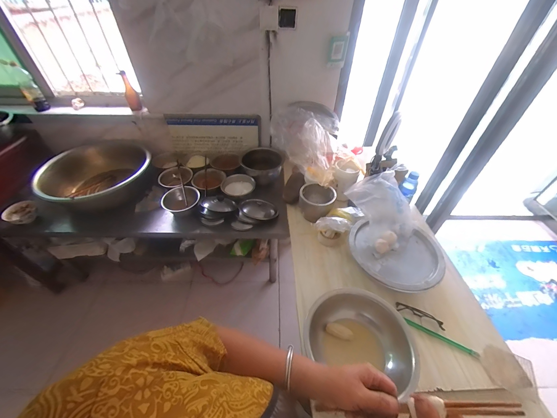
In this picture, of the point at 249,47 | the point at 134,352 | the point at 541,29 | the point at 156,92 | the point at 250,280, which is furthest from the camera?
the point at 250,280

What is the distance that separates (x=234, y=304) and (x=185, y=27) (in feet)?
5.013

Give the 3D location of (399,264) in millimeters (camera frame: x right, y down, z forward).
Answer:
(407, 186, 797)

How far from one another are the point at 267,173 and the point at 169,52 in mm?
717

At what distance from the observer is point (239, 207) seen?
1.211 meters

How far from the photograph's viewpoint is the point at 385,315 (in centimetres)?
65.7

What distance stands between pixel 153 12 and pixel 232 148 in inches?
28.08

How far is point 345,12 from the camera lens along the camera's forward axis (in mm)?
1051

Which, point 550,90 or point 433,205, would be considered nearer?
point 433,205

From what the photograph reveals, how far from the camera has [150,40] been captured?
1023 millimetres

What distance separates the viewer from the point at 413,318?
72.6cm

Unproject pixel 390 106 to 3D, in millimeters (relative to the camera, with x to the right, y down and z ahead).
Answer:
(695, -631, 1469)

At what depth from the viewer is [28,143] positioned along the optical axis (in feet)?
3.622

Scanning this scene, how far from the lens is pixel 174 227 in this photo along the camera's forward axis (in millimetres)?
1184

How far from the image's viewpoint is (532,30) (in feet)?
2.144

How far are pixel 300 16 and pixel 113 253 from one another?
1.527 m

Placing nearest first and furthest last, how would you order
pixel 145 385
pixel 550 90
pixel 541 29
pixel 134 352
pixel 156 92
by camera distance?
1. pixel 145 385
2. pixel 134 352
3. pixel 541 29
4. pixel 156 92
5. pixel 550 90

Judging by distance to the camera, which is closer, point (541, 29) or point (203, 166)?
point (541, 29)

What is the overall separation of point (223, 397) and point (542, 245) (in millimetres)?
2655

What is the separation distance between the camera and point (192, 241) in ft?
4.661

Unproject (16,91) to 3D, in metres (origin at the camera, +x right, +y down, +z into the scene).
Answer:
(-1.243, -0.557, 1.128)

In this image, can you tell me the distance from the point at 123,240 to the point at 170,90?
2.693 ft
